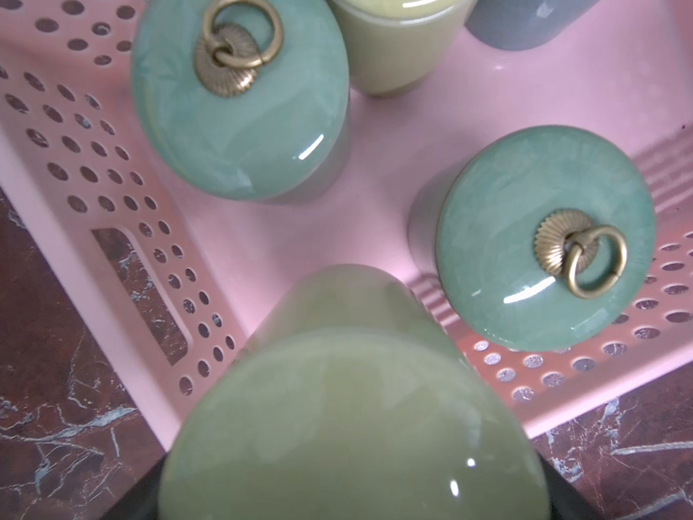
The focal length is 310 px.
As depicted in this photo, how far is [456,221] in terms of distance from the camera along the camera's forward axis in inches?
4.48

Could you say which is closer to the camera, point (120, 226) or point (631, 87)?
point (120, 226)

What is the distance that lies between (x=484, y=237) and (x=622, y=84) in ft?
0.54

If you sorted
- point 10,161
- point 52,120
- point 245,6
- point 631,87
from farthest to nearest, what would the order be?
point 631,87
point 52,120
point 10,161
point 245,6

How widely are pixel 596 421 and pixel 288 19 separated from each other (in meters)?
0.29

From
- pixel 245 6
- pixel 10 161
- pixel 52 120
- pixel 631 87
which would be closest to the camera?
pixel 245 6

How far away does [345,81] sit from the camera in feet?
0.36

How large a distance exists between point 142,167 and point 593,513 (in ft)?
0.77

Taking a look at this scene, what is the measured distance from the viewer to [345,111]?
0.12 metres

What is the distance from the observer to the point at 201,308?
18.2 centimetres

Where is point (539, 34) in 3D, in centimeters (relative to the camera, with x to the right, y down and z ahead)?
(10.4, -11.4, 16.6)

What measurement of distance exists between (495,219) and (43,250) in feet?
0.57

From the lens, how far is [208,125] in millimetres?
106

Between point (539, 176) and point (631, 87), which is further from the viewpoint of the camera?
point (631, 87)

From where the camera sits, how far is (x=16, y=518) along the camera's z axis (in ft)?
0.80

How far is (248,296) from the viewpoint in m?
0.21

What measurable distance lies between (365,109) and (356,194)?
4.8 cm

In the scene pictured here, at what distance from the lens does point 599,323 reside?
0.12m

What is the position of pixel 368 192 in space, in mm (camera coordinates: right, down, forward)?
(14, -40, 197)

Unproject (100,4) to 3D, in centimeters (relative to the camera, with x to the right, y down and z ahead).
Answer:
(-11.4, -11.1, 14.4)

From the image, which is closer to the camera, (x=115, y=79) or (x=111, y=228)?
(x=111, y=228)

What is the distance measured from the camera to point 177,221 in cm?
19.7

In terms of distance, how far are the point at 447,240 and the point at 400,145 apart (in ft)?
0.32
